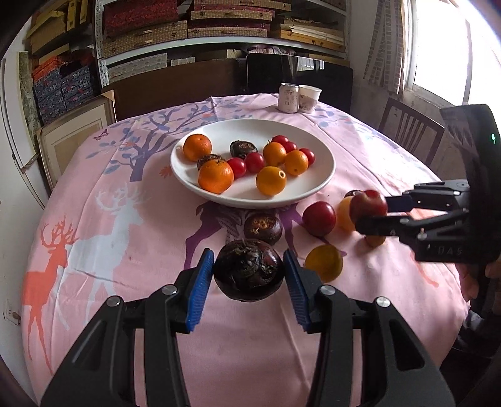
Moving the red fruit @ column 319, row 216 toward the plate @ column 218, row 136: is that a move to the left or to the right in this view?
left
Would the orange fruit @ column 270, row 180 be narrow enough for fingers opened to 1.7 centimeters? Reply YES or NO.
NO
Which 3D move takes the orange fruit @ column 270, row 180 to the plate @ column 218, row 136, stated as camera left/right, up/down and forward/back distances? Report lengths in cm. No need to be exact.
left by 8 centimeters; up by 10 centimeters; forward by 13 centimeters
Is the red fruit @ column 319, row 216 down or up from the plate @ column 218, row 136 as it appears in the image?
down
Relative to where the plate @ column 218, row 136 is, is the red fruit @ column 319, row 216 closer to the lens or farther from it?
closer
